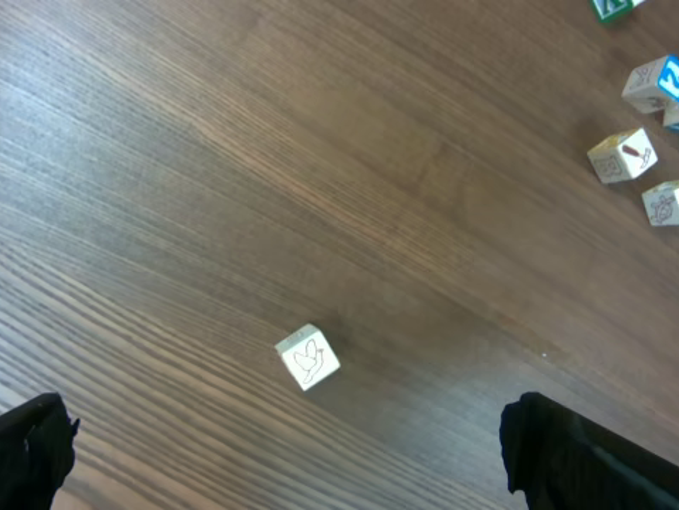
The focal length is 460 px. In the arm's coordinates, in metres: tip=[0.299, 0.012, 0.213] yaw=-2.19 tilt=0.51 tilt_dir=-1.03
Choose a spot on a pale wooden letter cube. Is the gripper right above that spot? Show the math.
Pale wooden letter cube: at (621, 156)
Going straight down, the gripper lands at: (220, 305)
Offset right in the picture ≈ 0.307 m
Offset up in the picture ≈ 0.116 m
Picture right, in the arm's axes = (cos(yaw), sin(yaw)) = (cos(-2.19), sin(-2.19)) = (-0.580, -0.814)
Picture up, in the arm's axes = (-sin(yaw), cos(yaw)) = (0.814, -0.580)
Move = offset right × picture right + offset up × picture up = 0.307 × (-0.580, -0.814) + 0.116 × (0.814, -0.580) = (-0.084, -0.317) m
New position = tip + move = (0.299, 0.012) + (-0.084, -0.317) = (0.215, -0.305) m
Length of the move = √((-0.084)² + (-0.317)²) = 0.328 m
Lined up (within 0.02 m)? 0.328 ≥ 0.02, so no
